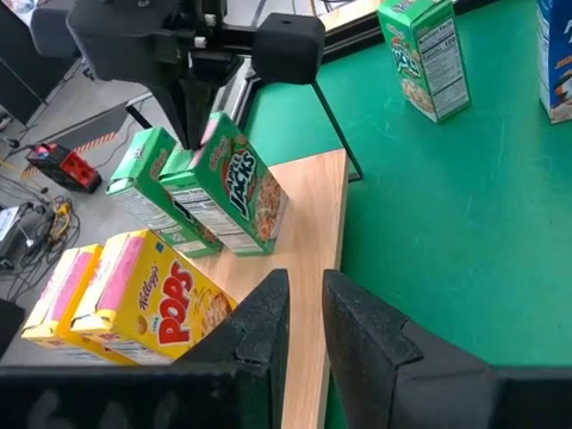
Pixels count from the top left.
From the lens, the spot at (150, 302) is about 256 millimetres away.
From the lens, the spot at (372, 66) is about 552 millimetres away.
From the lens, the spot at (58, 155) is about 2625 millimetres away.
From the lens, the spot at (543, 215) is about 315 millimetres away.
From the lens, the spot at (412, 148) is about 423 millimetres away.
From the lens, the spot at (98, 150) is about 3164 millimetres away.
